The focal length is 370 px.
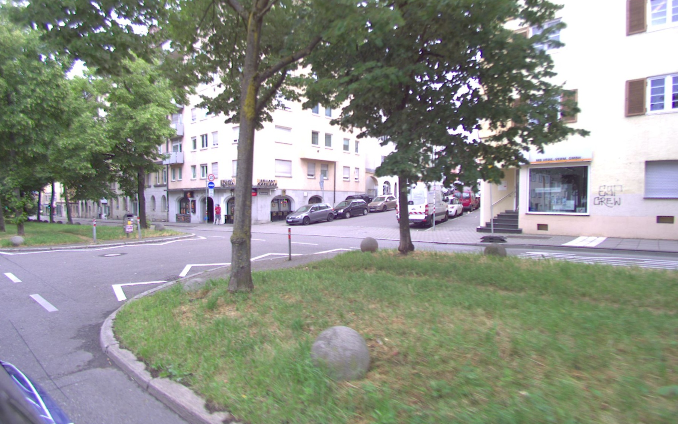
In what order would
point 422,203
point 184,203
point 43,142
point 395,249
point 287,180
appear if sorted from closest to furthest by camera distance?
point 395,249, point 43,142, point 422,203, point 287,180, point 184,203

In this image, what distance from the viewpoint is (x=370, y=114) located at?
242 inches

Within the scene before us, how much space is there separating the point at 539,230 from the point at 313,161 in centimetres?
2152

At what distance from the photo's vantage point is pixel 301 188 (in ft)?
108

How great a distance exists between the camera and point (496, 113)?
688 cm

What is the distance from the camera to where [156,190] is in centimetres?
4302

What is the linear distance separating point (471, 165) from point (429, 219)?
16.3 meters

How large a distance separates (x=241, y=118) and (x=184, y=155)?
35.9 m

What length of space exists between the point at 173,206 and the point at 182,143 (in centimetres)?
701

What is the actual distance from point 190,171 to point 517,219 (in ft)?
100

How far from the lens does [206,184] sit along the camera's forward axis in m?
30.5

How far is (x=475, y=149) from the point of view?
5715 mm

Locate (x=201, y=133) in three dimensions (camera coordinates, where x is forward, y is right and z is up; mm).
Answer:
(35623, -13325, 7371)

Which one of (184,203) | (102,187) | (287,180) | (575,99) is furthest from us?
(184,203)

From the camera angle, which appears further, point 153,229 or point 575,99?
point 153,229

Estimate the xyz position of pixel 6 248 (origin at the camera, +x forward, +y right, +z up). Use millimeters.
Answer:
(9790, -8896, -956)

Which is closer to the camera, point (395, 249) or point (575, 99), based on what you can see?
point (575, 99)

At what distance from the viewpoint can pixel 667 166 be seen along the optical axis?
13823 mm

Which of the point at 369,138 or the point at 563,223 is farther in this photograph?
the point at 369,138

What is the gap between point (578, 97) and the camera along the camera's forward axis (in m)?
5.78

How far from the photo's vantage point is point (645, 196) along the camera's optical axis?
14029 millimetres

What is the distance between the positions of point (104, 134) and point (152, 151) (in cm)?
255

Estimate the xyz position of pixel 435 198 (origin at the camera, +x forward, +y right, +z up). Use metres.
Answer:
(22.14, 5.71, 0.76)
